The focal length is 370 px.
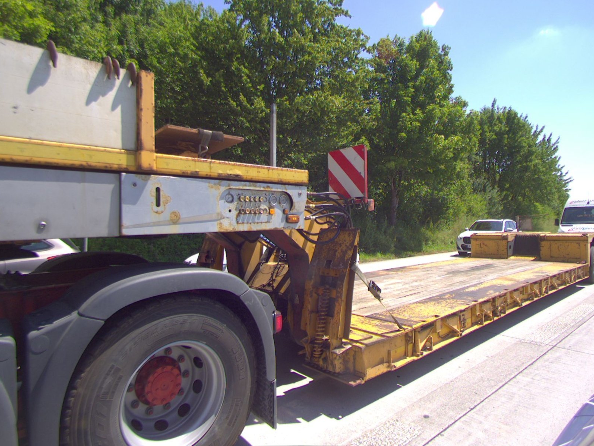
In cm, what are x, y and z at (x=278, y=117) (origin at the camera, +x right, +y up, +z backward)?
(-15, 84, -303)

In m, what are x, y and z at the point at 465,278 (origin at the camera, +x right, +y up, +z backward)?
(2.76, -0.87, -6.02)

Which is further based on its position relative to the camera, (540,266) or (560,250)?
(560,250)

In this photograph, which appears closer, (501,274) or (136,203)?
(136,203)

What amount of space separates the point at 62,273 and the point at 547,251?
1016 centimetres

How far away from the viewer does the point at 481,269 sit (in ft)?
23.2

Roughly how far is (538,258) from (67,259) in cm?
1001

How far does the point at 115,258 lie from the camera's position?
3.48 m

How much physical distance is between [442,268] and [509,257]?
3473 mm

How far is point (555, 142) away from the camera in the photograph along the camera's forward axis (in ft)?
128

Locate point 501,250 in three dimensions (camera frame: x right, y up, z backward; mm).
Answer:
(5526, -716, -9918)

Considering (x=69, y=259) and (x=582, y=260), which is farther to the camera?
(x=582, y=260)

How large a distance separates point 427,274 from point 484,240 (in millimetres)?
4784

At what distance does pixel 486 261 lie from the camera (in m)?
8.39

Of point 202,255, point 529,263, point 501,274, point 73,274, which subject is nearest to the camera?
point 73,274

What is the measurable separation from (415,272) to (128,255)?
4.97 metres

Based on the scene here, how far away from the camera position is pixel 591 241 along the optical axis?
950 centimetres

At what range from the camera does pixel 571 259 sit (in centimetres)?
863

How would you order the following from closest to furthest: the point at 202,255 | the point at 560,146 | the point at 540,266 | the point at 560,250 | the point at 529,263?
1. the point at 202,255
2. the point at 540,266
3. the point at 529,263
4. the point at 560,250
5. the point at 560,146

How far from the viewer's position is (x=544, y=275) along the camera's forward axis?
6068 millimetres

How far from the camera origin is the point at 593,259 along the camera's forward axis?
856 cm

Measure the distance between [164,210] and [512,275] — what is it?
6.09 metres

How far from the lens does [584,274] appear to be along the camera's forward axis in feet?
26.3
